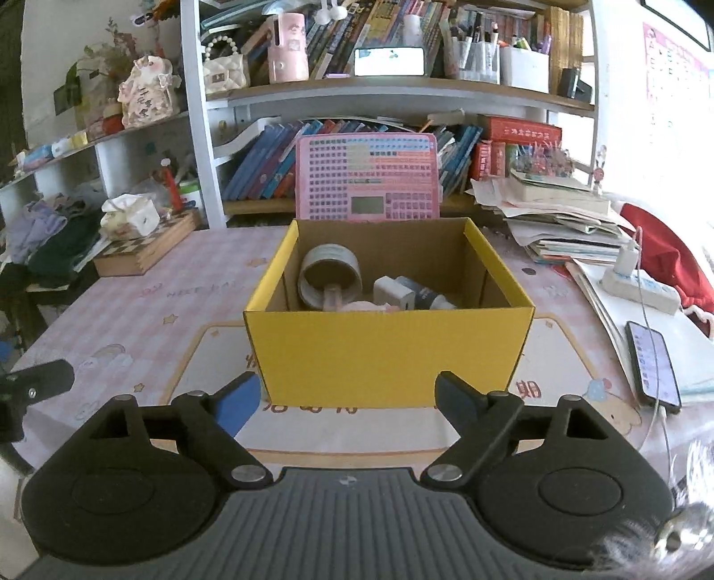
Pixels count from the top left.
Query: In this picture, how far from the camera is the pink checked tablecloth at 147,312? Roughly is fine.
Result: 47 cm.
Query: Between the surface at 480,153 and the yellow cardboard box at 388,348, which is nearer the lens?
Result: The yellow cardboard box at 388,348.
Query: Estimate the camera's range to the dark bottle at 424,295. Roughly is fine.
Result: 42 cm.
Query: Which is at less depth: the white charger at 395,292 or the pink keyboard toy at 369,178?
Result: The white charger.
